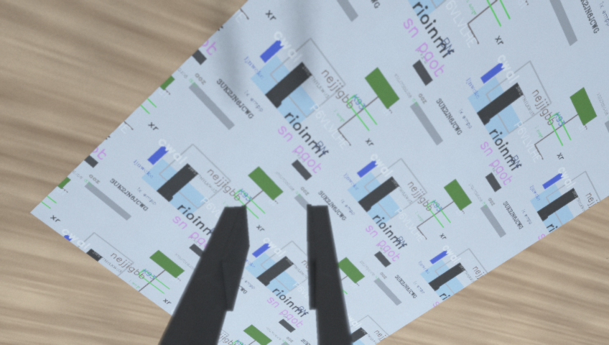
Of pixel (180, 72) and pixel (402, 212), the one in front from the camera's view is pixel (180, 72).
Of pixel (457, 69) and pixel (561, 203), the more distant from the viewpoint is pixel (561, 203).
Pixel (93, 97) sits 0.149 meters from the camera.
Measured from the camera, pixel (402, 31) is 0.147 meters away.
In this image, the depth of pixel (252, 118) is roughly 0.157 meters.
